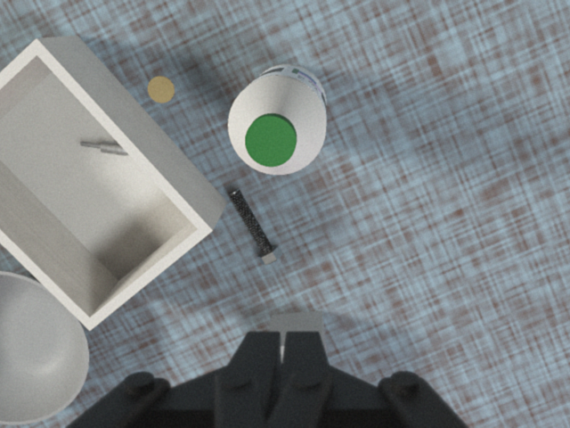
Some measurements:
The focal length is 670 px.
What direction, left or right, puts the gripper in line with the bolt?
left
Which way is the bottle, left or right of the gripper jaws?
left
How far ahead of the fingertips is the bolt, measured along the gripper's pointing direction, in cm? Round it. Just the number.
43
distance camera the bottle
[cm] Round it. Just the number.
40
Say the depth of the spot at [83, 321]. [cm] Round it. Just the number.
53
